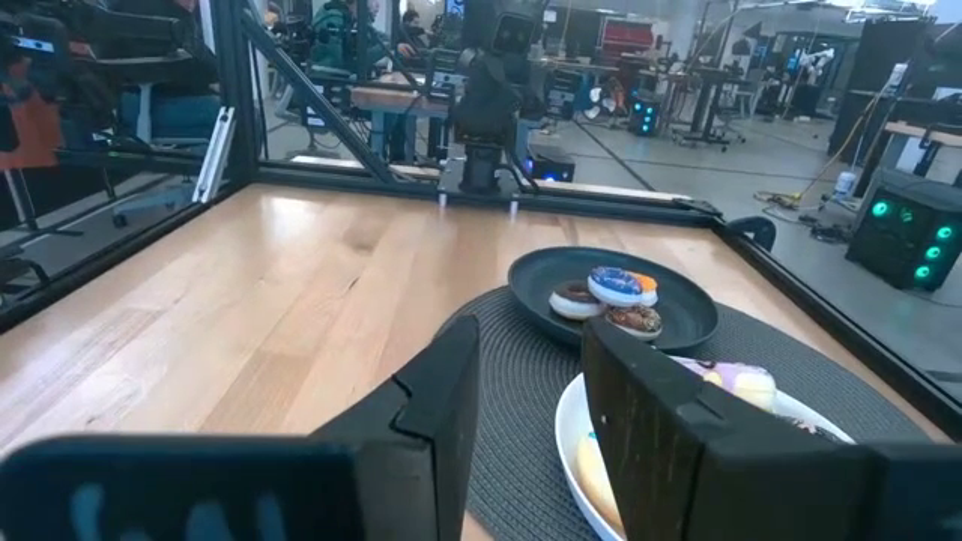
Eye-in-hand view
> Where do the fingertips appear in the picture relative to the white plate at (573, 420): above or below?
In the picture, the fingertips are above the white plate at (573, 420).
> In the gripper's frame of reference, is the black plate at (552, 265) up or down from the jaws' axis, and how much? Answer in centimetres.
Shift 11.7 centimetres down.
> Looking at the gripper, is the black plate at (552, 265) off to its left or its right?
Right for the black plate at (552, 265).
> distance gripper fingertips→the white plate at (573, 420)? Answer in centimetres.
Distance is 22.2 centimetres.
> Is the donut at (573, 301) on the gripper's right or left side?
Should be right.
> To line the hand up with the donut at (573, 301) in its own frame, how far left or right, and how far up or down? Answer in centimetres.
You'd move 7.1 centimetres right and 12.0 centimetres down.
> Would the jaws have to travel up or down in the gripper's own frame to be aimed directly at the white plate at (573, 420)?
It's down in the gripper's frame.
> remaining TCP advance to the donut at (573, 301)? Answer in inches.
It's 11.8 inches.
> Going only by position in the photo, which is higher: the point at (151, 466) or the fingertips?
In the photo, the fingertips appear higher than the point at (151, 466).
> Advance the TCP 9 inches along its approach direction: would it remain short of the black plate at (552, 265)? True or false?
true
